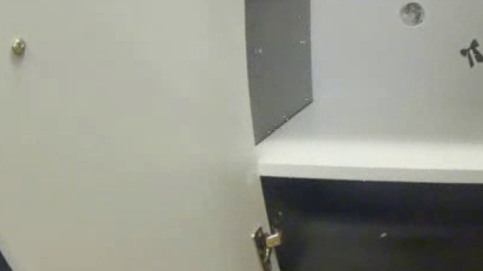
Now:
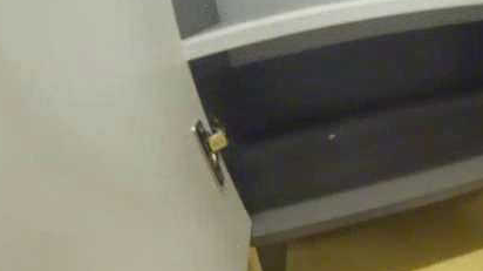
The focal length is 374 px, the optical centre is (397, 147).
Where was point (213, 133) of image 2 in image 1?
[272, 233]
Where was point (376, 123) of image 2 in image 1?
[427, 231]
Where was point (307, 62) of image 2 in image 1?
hidden
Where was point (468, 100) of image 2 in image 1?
out of view
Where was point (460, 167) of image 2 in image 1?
out of view
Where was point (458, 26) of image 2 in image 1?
out of view
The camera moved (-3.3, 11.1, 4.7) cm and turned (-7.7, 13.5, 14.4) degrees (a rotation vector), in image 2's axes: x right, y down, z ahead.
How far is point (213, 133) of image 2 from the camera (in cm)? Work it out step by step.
Same point in image 1: (272, 233)
Lens distortion: too large to triangulate
Depth ≈ 29.3 cm
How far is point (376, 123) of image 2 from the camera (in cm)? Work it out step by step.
Same point in image 1: (427, 231)
Lens distortion: too large to triangulate
Depth ≈ 53.7 cm
